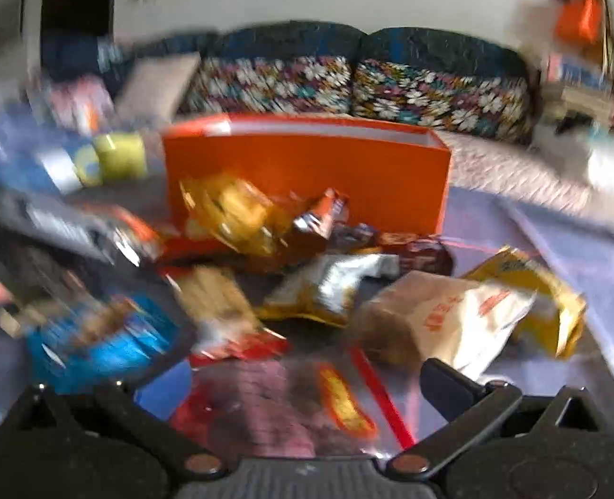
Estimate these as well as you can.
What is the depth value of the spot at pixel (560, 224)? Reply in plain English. Its depth is about 42.7 cm.
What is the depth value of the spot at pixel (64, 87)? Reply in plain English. Its depth is about 129.5 cm.
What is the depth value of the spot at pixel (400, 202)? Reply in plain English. Its depth is about 30.0 cm.
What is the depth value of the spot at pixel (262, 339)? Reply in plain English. Its depth is about 18.9 cm.
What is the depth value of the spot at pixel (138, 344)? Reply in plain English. Its depth is about 16.8 cm.
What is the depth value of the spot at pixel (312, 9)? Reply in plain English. Its depth is about 151.3 cm.
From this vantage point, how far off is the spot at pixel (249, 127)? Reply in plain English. It's 45.9 cm away.
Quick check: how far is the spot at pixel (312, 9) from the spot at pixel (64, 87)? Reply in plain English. approx 129.8 cm
